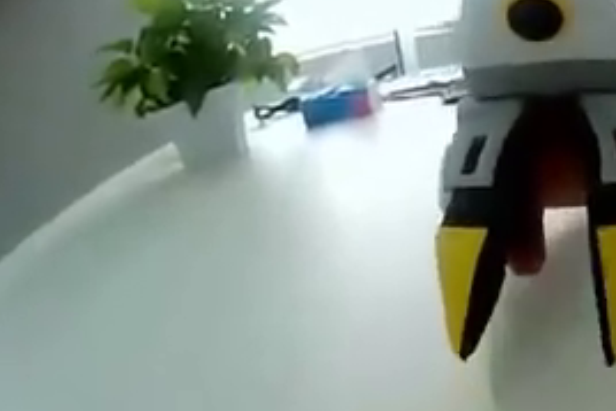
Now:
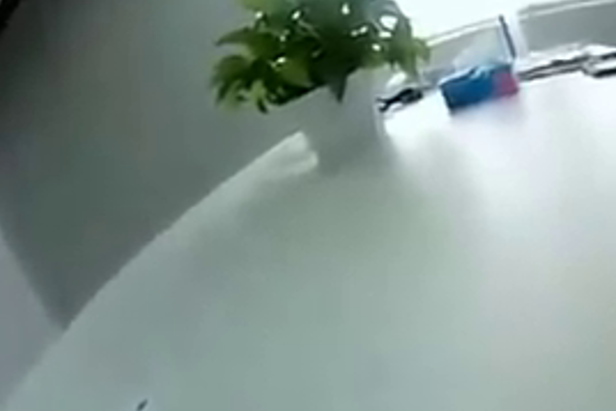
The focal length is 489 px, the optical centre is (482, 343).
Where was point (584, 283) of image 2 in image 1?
[241, 325]
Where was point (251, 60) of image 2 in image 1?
[135, 65]
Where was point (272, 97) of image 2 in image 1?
[147, 103]
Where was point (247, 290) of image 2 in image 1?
[67, 294]
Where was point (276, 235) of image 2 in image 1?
[111, 242]
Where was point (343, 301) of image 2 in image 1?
[107, 318]
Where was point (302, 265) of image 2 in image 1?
[106, 277]
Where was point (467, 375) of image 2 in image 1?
[130, 393]
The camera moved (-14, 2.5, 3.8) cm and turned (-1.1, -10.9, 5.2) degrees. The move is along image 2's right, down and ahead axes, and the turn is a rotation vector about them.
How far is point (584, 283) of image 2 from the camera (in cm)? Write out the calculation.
In image 1: (241, 325)
Lens distortion: too large to triangulate
Depth ~ 24.1 cm
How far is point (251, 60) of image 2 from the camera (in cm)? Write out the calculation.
In image 1: (135, 65)
Lens distortion: too large to triangulate
Depth ~ 63.0 cm
